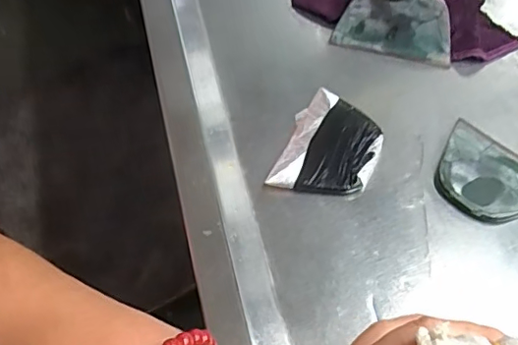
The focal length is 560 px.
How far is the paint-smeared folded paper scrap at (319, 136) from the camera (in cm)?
37.5
